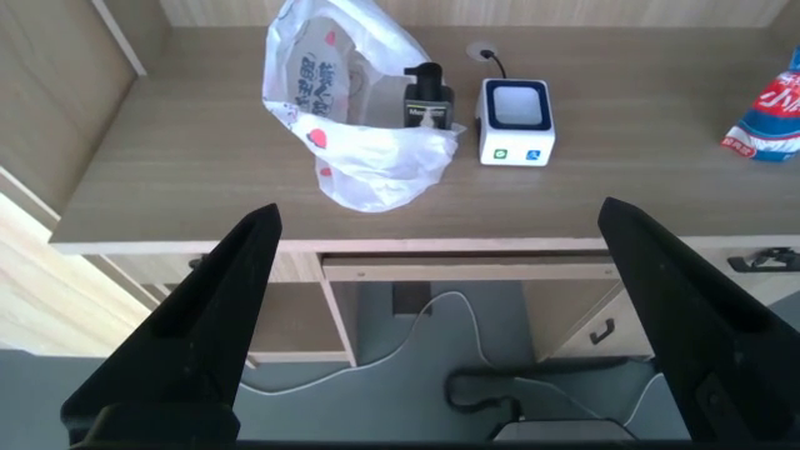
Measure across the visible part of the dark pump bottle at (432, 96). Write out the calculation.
Real size ≈ 6.0 cm
Edge pixels: (405, 96), (453, 96)
Size in the image = 453 - 405 = 48 px
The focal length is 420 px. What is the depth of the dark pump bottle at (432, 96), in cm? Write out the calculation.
Depth = focal length · real size / size in the image = 420 · 6.0 / 48 = 52.5 cm
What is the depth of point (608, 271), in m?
0.643
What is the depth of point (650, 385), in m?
1.130
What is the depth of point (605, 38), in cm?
77.8
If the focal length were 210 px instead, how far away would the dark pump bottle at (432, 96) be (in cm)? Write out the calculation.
Depth = focal length · real size / size in the image = 210 · 6.0 / 48 = 26.2 cm
